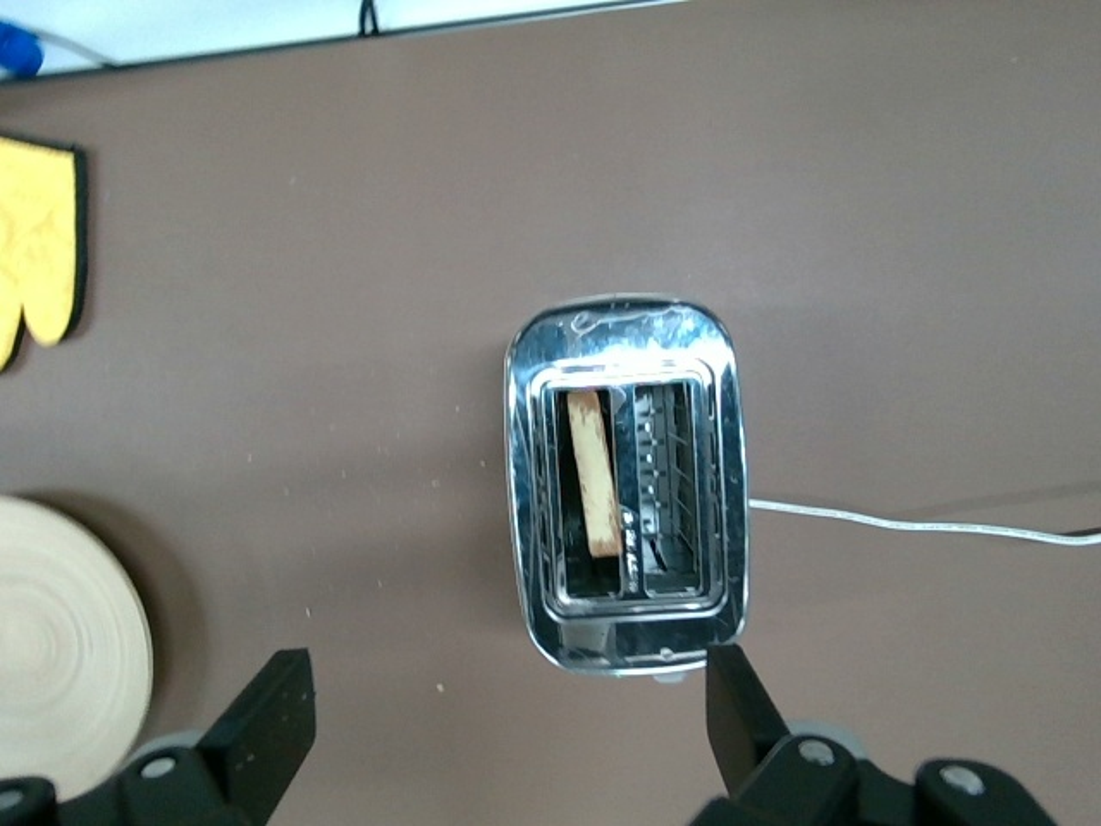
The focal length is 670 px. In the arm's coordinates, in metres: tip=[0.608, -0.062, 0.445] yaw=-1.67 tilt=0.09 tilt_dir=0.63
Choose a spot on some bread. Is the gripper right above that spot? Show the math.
Bread: pixel (596, 470)
Going straight down, the gripper lands at: (560, 487)
Error right in the picture ≈ 0.023 m
Error up in the picture ≈ 0.010 m
Picture right, in the arm's axes = (cos(yaw), sin(yaw)) = (cos(-1.67), sin(-1.67)) = (-0.099, -0.995)
Picture up, in the arm's axes = (-sin(yaw), cos(yaw)) = (0.995, -0.099)
Move = error right × picture right + error up × picture up = 0.023 × (-0.099, -0.995) + 0.010 × (0.995, -0.099) = (0.008, -0.024) m
New position = tip + move = (0.608, -0.062) + (0.008, -0.024) = (0.616, -0.086) m
Length of the move = √(0.008² + (-0.024)²) = 0.025 m
Lined up (within 0.02 m)? 0.025 ≥ 0.02, so no
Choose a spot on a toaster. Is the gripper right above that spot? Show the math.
Toaster: pixel (627, 491)
Going straight down, the gripper lands at: (560, 487)
Error right in the picture ≈ 0.043 m
Error up in the picture ≈ -0.003 m
Picture right, in the arm's axes = (cos(yaw), sin(yaw)) = (cos(-1.67), sin(-1.67)) = (-0.099, -0.995)
Picture up, in the arm's axes = (-sin(yaw), cos(yaw)) = (0.995, -0.099)
Move = error right × picture right + error up × picture up = 0.043 × (-0.099, -0.995) + (-0.003) × (0.995, -0.099) = (-0.007, -0.042) m
New position = tip + move = (0.608, -0.062) + (-0.007, -0.042) = (0.601, -0.104) m
Length of the move = √((-0.007)² + (-0.042)²) = 0.043 m
Lined up (within 0.02 m)? 0.043 ≥ 0.02, so no
